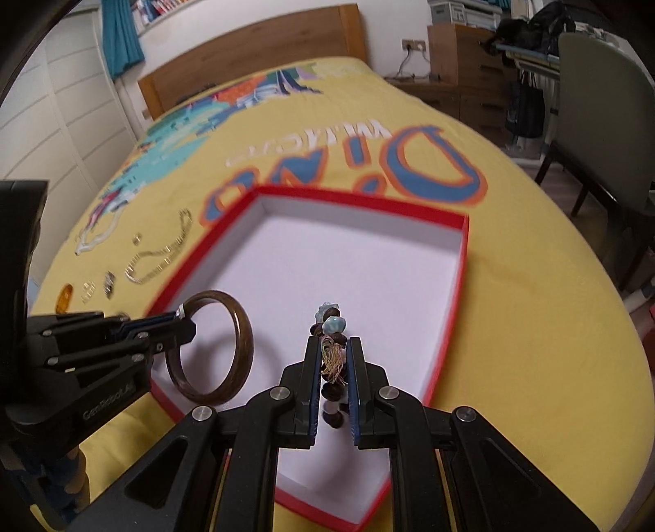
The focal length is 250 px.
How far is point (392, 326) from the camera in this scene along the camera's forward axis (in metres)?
0.160

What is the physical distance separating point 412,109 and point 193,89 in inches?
62.76

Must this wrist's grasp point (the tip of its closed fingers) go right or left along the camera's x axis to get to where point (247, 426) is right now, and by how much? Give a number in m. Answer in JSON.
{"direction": "left", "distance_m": 0.024}

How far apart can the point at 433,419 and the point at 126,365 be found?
0.126 m

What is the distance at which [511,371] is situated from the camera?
12.2 centimetres

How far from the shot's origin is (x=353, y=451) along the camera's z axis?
0.385 ft

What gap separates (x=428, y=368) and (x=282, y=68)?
1420 mm

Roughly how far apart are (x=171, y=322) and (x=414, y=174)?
269 mm

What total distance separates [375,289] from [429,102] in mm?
1469

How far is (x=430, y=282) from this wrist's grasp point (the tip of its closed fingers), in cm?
9.0

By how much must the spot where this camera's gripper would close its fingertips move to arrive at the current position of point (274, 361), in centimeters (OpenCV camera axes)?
(-4.0, 1.9, 3.2)

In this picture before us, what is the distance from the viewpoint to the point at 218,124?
2.151 feet

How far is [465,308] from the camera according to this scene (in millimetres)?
156

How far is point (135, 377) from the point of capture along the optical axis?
0.081m

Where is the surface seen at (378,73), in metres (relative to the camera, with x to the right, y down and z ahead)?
(0.299, -1.359, 1.232)

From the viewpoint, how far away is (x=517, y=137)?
3.692ft

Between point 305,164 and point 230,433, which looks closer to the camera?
point 230,433

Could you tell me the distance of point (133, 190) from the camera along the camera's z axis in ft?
1.504

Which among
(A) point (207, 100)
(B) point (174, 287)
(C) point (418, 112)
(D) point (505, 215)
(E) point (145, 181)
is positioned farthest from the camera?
(A) point (207, 100)

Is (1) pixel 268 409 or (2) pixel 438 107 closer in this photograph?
(1) pixel 268 409

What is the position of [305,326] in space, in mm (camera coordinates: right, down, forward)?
(-19, 33, 173)

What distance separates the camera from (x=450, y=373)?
132mm

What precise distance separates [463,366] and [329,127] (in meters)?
0.435

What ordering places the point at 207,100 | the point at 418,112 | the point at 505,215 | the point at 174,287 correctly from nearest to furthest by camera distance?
1. the point at 174,287
2. the point at 505,215
3. the point at 418,112
4. the point at 207,100

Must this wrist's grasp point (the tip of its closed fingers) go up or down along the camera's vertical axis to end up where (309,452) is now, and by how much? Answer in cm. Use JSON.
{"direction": "down", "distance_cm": 6.4}

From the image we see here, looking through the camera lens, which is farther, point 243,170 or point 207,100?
point 207,100

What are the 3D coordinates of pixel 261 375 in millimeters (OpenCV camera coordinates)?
(-48, 64, 156)
